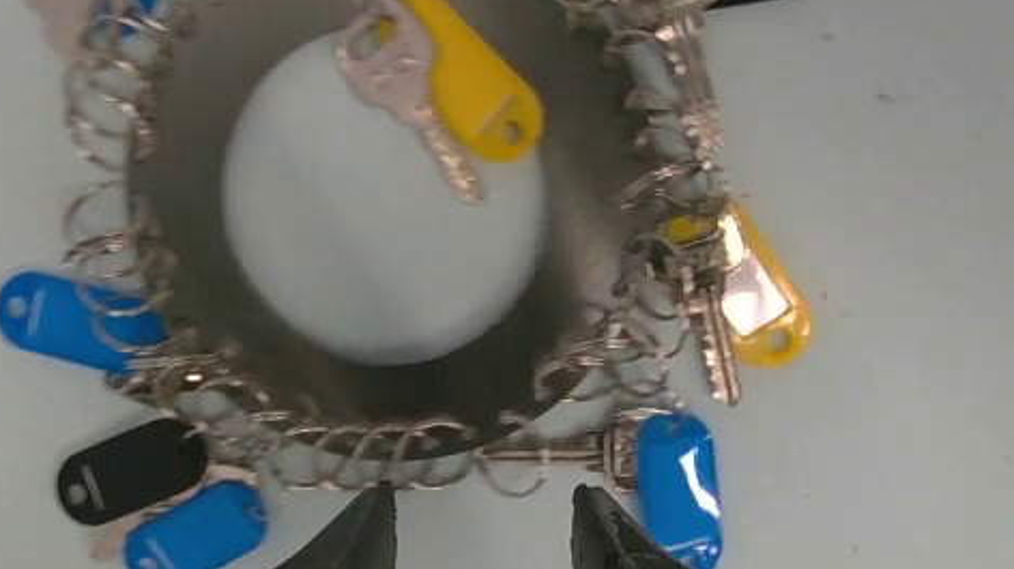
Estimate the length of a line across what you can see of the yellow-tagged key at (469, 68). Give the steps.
Actual size ≈ 2.0 cm
Edge pixels: (432, 104), (491, 48)
Size in pixels = √((491 − 432)² + (104 − 48)²) = 81 px
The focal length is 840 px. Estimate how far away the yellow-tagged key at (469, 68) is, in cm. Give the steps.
Distance from the camera = focal length × actual size ÷ size in pixels = 840 × 2.0 ÷ 81 = 20.7 cm
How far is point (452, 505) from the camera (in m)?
0.240
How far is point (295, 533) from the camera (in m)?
0.246
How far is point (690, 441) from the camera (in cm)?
22.4
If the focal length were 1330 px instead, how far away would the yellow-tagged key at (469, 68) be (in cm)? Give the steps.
Distance from the camera = focal length × actual size ÷ size in pixels = 1330 × 2.0 ÷ 81 = 32.8 cm
